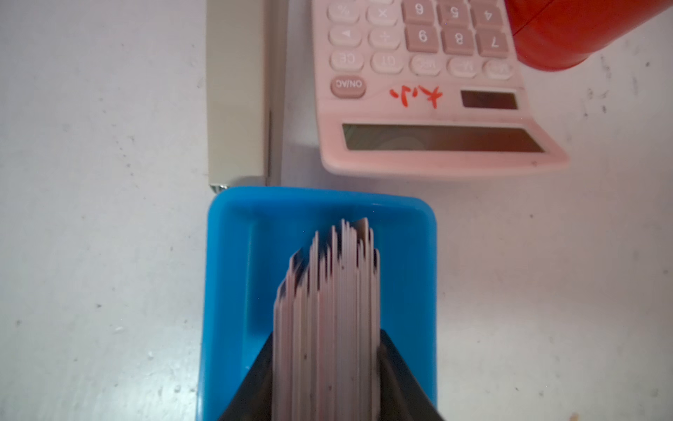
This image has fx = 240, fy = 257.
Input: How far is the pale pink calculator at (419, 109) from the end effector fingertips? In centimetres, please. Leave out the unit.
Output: 11.2
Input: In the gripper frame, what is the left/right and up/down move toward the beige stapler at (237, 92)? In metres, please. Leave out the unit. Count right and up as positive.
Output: -0.033, 0.084
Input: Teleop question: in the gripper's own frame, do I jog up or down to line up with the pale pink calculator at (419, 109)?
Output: up
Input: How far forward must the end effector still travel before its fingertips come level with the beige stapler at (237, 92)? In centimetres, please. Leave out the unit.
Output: 4.6
